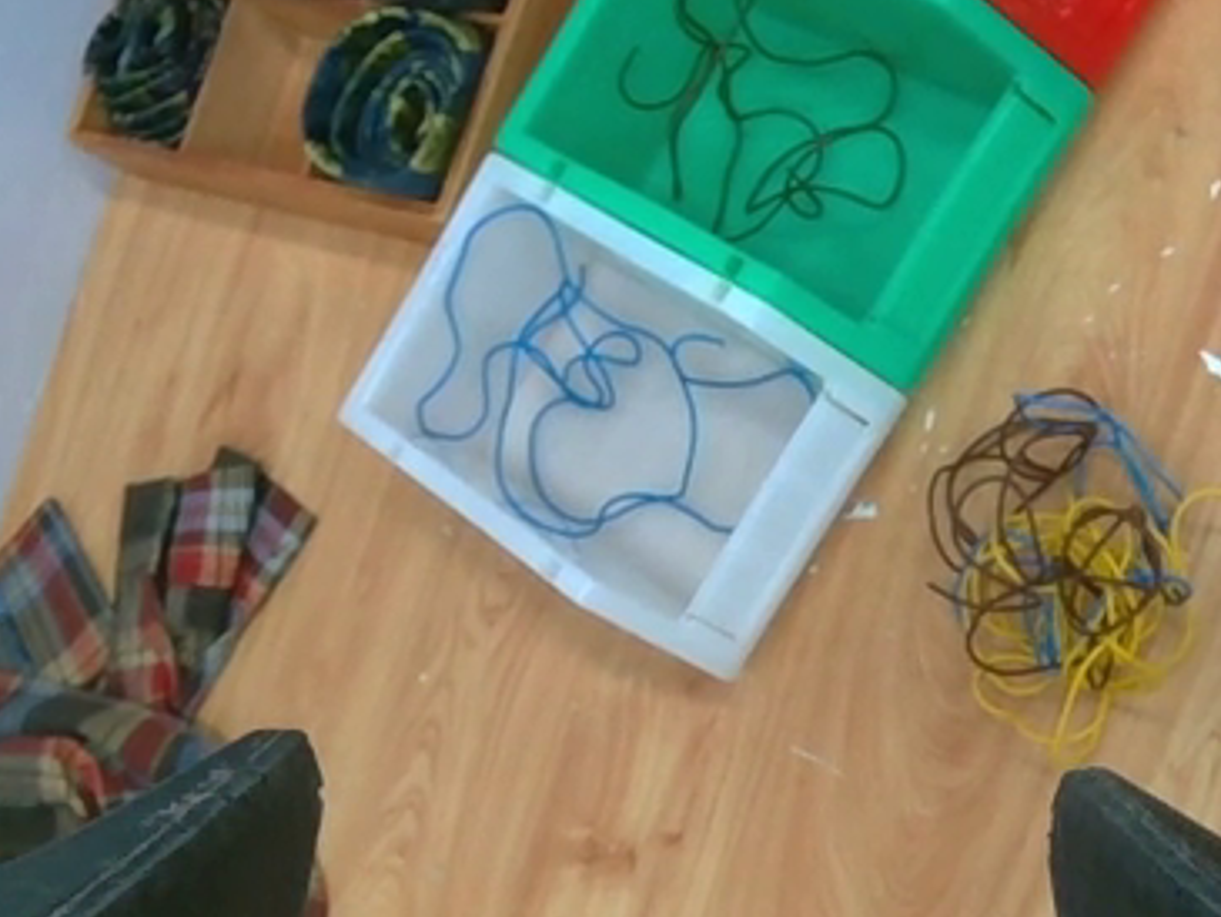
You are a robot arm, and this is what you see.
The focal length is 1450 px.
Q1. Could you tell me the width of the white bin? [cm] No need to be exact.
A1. 12 cm

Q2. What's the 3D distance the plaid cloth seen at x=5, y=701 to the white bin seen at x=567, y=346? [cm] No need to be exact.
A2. 34 cm

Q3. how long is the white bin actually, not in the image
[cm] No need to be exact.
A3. 19 cm

